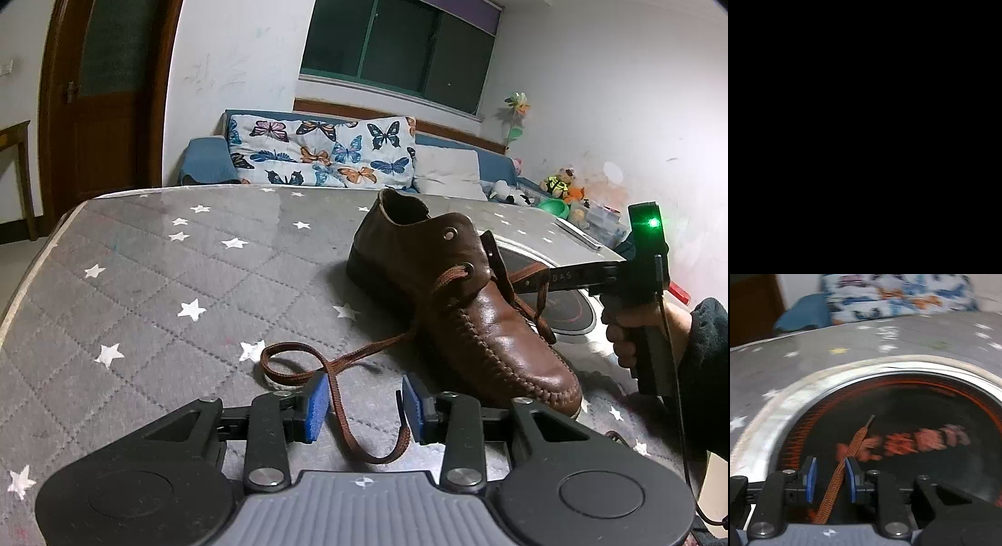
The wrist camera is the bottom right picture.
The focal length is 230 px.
Could you estimate how far pixel 781,491 is from the camera in cm? Leave out the unit.
7.9

Could you estimate how far pixel 998,281 is from the camera in cm? Leave out the unit.
143.7

Could you estimate how far pixel 770,405 is from the camera in cm? Leave out the unit.
24.9

Could you estimate how far the round black induction cooktop near 921,439 is from the camera in cm? Leave out the unit.
19.0

Could you estimate how far pixel 950,279 is from the camera in cm? Leave out the unit.
145.9

